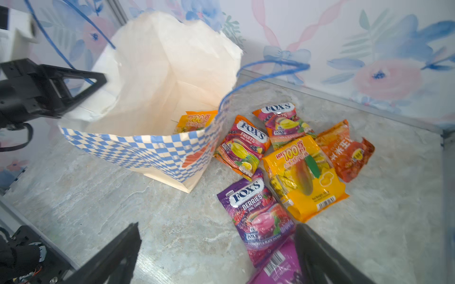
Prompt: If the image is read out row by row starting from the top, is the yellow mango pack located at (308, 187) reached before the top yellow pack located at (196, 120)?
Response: No

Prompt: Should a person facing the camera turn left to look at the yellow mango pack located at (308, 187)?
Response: Yes

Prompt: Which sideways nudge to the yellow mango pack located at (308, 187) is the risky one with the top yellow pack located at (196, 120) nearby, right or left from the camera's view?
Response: Left

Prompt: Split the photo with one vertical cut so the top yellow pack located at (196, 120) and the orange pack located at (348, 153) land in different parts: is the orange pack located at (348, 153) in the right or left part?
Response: Right

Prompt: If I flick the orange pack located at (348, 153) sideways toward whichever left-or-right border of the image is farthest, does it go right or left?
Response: Left

